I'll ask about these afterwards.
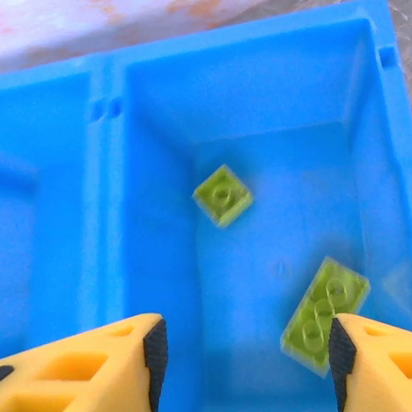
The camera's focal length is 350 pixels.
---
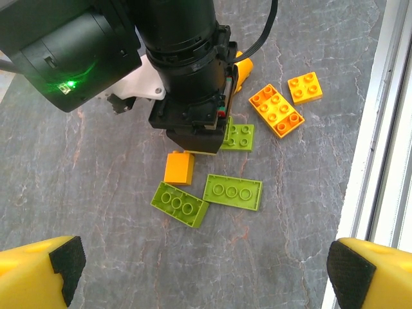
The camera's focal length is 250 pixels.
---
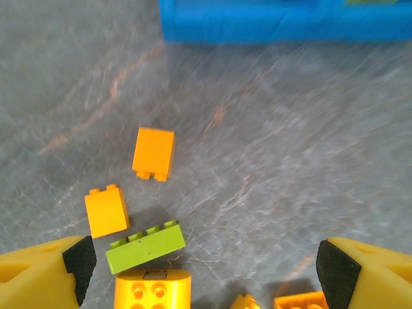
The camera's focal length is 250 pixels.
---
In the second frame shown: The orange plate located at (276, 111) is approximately 3 cm in width.
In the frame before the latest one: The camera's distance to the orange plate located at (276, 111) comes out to 29 cm.
